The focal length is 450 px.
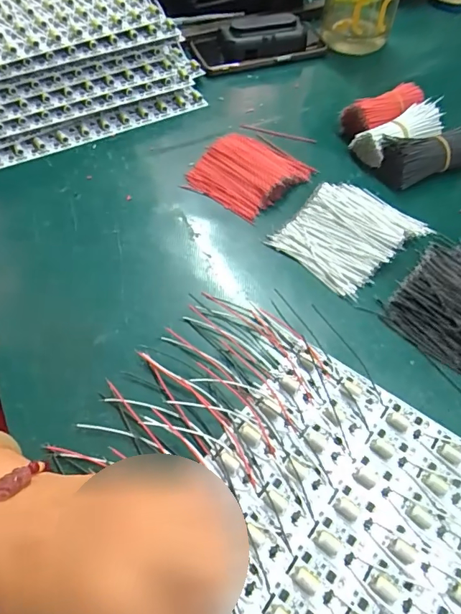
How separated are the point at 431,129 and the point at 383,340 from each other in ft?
0.792

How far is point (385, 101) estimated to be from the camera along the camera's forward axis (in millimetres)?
462

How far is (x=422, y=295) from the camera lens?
0.345m

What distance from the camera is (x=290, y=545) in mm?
253

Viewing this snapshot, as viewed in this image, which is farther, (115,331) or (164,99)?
(164,99)

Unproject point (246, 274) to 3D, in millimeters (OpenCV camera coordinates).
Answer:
(13, -27, 369)

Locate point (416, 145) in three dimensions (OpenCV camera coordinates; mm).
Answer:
(169, -147, 410)

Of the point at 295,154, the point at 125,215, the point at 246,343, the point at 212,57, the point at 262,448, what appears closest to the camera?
the point at 262,448

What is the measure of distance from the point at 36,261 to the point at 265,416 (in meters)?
0.230

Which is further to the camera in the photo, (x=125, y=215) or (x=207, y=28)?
(x=207, y=28)

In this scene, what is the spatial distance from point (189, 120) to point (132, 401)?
331 mm

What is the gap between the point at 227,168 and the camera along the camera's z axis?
42.7 cm

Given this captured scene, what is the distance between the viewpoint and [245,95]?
525 mm

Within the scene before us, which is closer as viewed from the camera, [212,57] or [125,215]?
[125,215]

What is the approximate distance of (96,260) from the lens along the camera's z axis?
37.4 cm

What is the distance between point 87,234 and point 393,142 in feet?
0.951

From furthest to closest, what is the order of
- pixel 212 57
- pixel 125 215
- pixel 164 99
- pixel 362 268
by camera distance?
pixel 212 57, pixel 164 99, pixel 125 215, pixel 362 268

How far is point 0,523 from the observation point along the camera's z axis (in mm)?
203

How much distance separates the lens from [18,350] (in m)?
0.320

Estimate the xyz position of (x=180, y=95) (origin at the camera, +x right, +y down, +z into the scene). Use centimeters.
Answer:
(-5.5, -23.4, 49.8)

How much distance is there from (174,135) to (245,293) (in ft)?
0.716

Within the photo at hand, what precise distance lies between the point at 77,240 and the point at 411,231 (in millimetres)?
284

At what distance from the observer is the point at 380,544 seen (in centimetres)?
25.4
